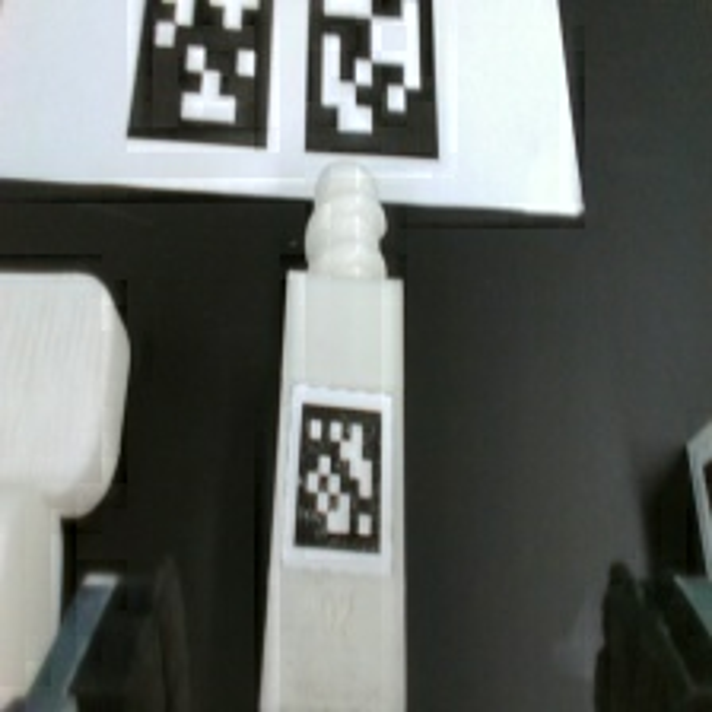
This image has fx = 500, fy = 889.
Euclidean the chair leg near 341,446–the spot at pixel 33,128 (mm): 132
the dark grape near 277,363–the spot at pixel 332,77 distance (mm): No dark grape in view.
